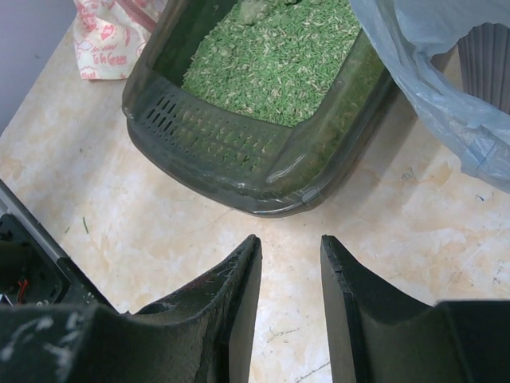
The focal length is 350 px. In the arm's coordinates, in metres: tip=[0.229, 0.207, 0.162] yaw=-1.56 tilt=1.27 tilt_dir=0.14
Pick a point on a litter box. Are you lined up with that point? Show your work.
Litter box: at (267, 167)
Where the gripper would land if it went straight down: (368, 281)
Gap right in the picture ≈ -0.051 m
Gap up in the picture ≈ 0.075 m
Picture right, in the arm's axes = (cos(yaw), sin(yaw)) = (cos(-1.56), sin(-1.56)) = (0.011, -1.000)
Picture up, in the arm's axes = (-sin(yaw), cos(yaw)) = (1.000, 0.011)
Move = gap right · picture right + gap up · picture up = -0.051 · (0.011, -1.000) + 0.075 · (1.000, 0.011) = (0.074, 0.052) m
Goal = tip + move = (0.229, 0.207) + (0.074, 0.052) = (0.303, 0.259) m
Length of the move = √(0.074² + 0.052²) = 0.090 m
Lined up (within 0.02 m)? 0.090 ≥ 0.02, so no
